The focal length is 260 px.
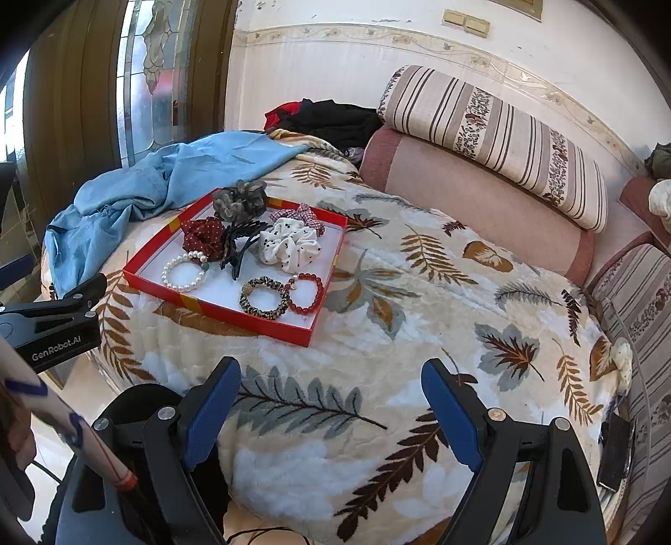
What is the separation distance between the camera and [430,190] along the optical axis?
0.636 metres

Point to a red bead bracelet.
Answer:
[307,294]

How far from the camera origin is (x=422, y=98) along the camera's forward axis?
52.5cm

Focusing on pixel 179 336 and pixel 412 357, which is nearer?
pixel 179 336

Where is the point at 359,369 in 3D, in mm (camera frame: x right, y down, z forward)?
(29, 84, 262)

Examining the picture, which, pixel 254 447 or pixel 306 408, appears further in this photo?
pixel 306 408

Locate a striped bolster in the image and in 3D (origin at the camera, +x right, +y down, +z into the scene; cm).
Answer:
[495,138], at (42.4, -39.0, 47.8)

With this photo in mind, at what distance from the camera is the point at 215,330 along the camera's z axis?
0.845 ft

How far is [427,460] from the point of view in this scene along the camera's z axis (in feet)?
0.642

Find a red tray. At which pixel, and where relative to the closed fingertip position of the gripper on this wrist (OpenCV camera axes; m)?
(218, 312), offset (-0.121, -0.012, 0.127)

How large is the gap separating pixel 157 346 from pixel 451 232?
2.006ft

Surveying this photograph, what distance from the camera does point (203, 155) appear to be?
574 millimetres

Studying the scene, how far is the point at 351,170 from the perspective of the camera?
2.306ft

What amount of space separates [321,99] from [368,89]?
0.210 m

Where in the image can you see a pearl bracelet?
[185,273]

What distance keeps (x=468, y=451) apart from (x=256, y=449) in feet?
0.618

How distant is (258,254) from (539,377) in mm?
466

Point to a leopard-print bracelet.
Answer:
[264,297]

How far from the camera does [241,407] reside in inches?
8.28

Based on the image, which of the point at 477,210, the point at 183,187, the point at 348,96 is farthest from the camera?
the point at 348,96

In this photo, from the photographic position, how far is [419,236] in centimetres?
49.9

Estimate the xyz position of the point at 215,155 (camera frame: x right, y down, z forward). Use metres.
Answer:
(-0.336, -0.391, 0.619)
